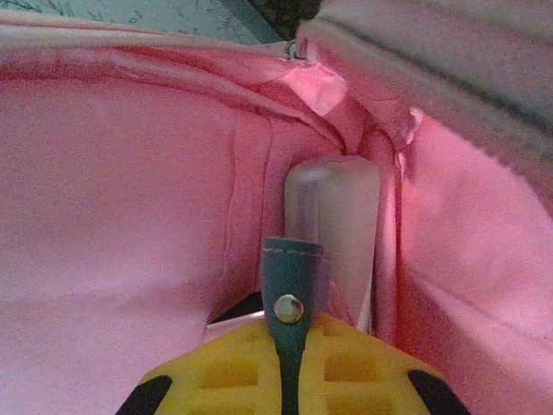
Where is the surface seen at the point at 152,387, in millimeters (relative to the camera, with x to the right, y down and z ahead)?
(-22, 31, 60)

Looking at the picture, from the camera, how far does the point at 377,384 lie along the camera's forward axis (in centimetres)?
6.0

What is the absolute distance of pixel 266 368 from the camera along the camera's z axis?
0.067 meters

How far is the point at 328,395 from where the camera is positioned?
0.058 metres

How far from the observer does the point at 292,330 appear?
80 mm

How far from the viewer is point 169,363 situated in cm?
6.9

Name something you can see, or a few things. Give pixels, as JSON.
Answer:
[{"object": "metal stud", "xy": [289, 309]}]

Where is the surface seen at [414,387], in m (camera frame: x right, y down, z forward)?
(0.024, 0.031, 0.058)

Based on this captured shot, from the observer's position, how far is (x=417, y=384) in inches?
2.32

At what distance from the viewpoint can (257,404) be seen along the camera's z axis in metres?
0.056

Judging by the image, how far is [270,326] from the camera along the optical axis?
0.270 feet
